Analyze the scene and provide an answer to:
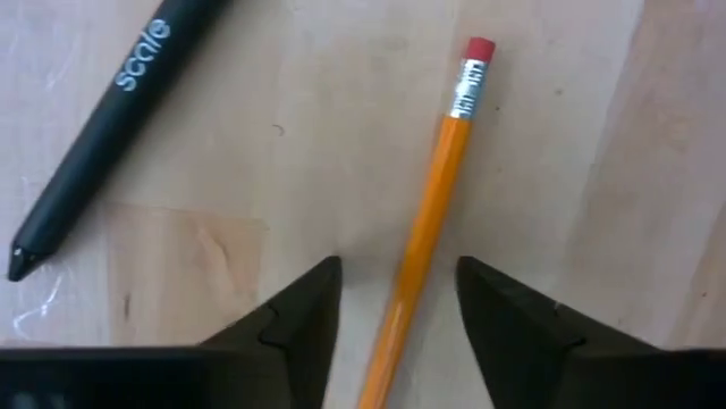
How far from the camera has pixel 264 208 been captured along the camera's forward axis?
9.6 cm

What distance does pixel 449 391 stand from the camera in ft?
0.38

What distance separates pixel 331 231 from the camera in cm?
9.9

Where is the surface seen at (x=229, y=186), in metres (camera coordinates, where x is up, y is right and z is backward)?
(0.005, -0.035, -0.094)

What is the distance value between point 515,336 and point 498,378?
14mm

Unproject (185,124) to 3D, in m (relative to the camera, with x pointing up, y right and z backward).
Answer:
(0.020, -0.044, -0.089)

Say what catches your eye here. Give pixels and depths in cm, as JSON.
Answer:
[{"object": "worktop", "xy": [635, 170], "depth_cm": 9.9}, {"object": "orange pencil", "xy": [425, 233], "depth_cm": 9.7}, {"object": "black pen", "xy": [96, 125], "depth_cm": 8.3}]

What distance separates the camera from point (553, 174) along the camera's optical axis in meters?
0.10

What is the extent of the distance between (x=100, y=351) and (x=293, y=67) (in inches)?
2.77

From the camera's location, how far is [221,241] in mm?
98

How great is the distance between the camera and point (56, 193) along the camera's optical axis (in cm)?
8.7

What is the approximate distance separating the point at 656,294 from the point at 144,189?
148 mm

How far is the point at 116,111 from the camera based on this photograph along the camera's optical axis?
83 millimetres

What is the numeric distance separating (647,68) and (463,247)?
0.210 feet

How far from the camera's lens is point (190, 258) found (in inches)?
3.90

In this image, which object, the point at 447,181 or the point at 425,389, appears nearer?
the point at 447,181
